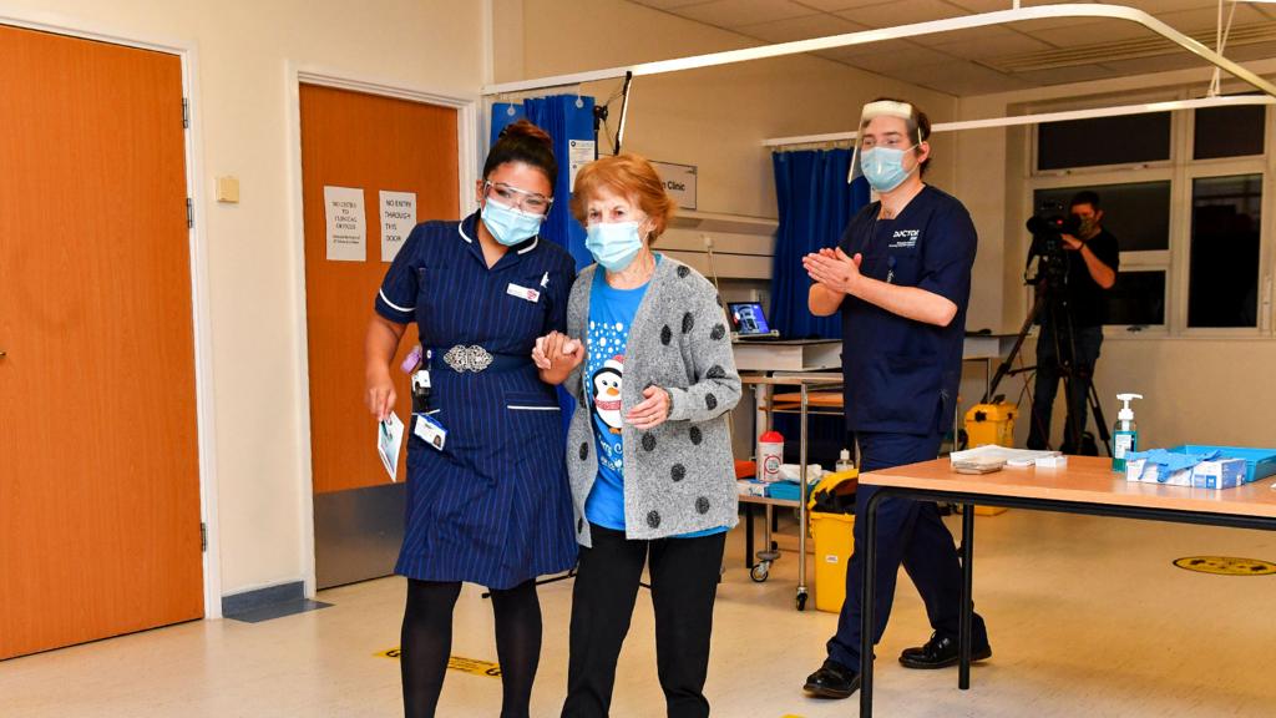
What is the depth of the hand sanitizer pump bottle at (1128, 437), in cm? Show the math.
Edge pixels: (1129, 392), (1120, 472)
True span ~ 16.6 cm
Span in pixels = sqrt((1129 - 1120)**2 + (472 - 392)**2) = 81 px
Focal length ~ 1200 px
Distance = focal length * true span / span in pixels = 1200 * 16.6 / 81 = 245.9 cm
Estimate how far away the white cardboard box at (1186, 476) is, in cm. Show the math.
Edge pixels: (1125, 475), (1245, 473)
True span ~ 23.0 cm
Span in pixels = sqrt((1245 - 1125)**2 + (475 - 473)**2) = 120 px
Distance = focal length * true span / span in pixels = 1200 * 23.0 / 120 = 230.0 cm
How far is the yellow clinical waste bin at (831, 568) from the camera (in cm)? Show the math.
Edge pixels: (831, 513), (831, 613)
True span ~ 34.5 cm
Span in pixels = 613 - 513 = 100 px
Distance = focal length * true span / span in pixels = 1200 * 34.5 / 100 = 414.0 cm
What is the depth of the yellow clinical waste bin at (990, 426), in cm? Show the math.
Edge pixels: (963, 423), (1016, 423)
True span ~ 27.6 cm
Span in pixels = 1016 - 963 = 53 px
Distance = focal length * true span / span in pixels = 1200 * 27.6 / 53 = 624.9 cm
